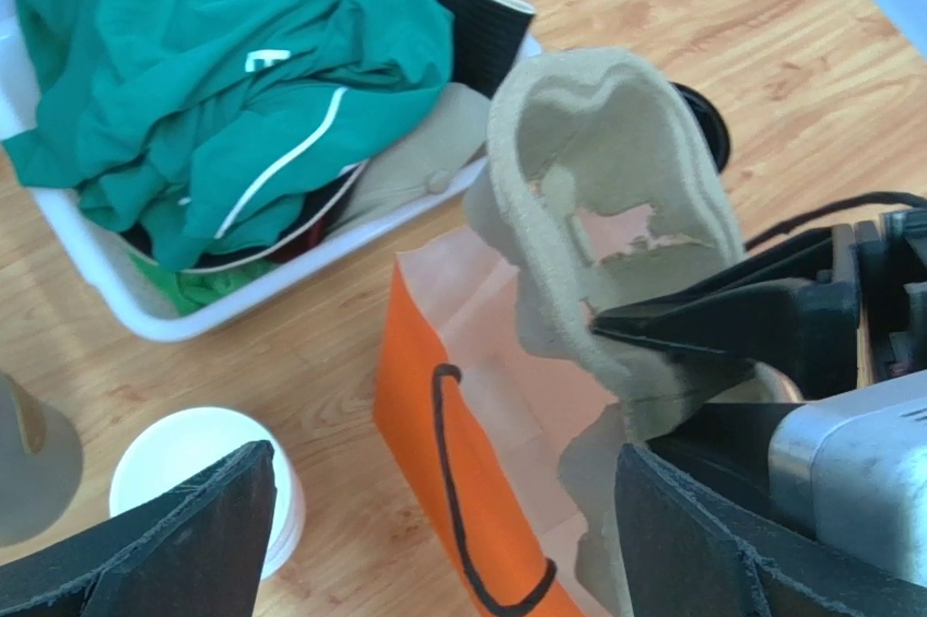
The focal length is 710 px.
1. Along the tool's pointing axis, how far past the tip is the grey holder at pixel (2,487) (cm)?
12.5 centimeters
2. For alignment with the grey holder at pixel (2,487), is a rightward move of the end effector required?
No
